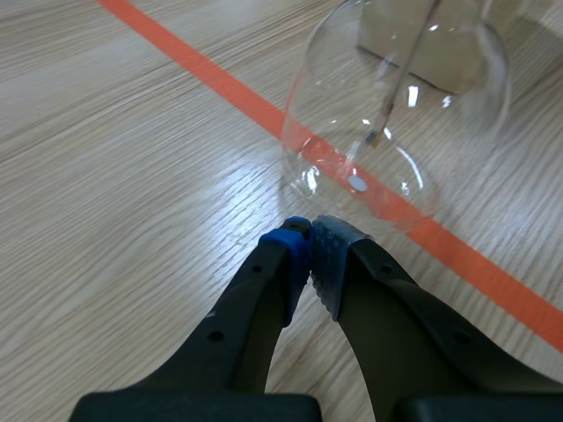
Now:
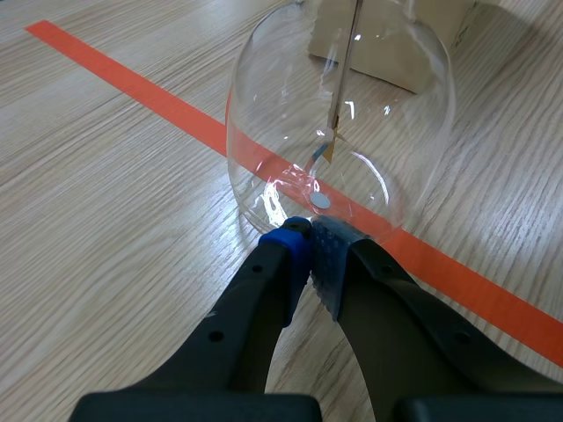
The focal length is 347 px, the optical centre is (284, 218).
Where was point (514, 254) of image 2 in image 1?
[534, 254]
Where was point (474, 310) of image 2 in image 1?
[494, 299]
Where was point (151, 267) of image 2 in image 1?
[197, 225]
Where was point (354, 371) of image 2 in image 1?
hidden
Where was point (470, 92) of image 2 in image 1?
[504, 101]
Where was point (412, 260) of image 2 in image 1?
[439, 248]
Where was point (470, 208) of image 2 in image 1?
[496, 208]
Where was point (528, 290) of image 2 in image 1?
[544, 287]
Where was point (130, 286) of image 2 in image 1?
[177, 239]
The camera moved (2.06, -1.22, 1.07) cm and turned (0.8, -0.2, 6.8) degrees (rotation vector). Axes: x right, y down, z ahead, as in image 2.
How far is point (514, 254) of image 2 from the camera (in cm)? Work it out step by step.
In image 1: (534, 254)
Lens distortion: small
With the camera's turn undone = (534, 254) rotated by (-0.8, 0.2, -6.8) degrees = (539, 229)
Shift in x = 539 - 514 = 25 px
Pixels from centre = 539 - 284 = 255 px
Depth = (focal length * move right - pixels from centre * move ahead) / shift = (347 * 2.06 - 255 * 1.07) / 25 = (714.82 - 272.85) / 25 = 441.97 / 25 = 17.7 cm
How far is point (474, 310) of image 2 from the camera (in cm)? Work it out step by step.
In image 1: (494, 299)
Lens distortion: small
With the camera's turn undone = (494, 299) rotated by (-0.8, 0.2, -6.8) degrees = (505, 279)
Shift in x = 505 - 474 = 31 px
Pixels from centre = 505 - 284 = 221 px
Depth = (focal length * move right - pixels from centre * move ahead) / shift = (347 * 2.06 - 221 * 1.07) / 31 = (714.82 - 236.47) / 31 = 478.35 / 31 = 15.4 cm
